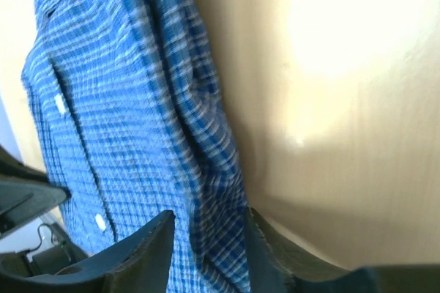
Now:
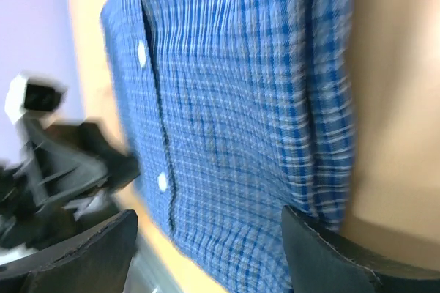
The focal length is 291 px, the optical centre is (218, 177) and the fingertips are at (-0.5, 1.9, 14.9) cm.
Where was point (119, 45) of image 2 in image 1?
[41, 96]
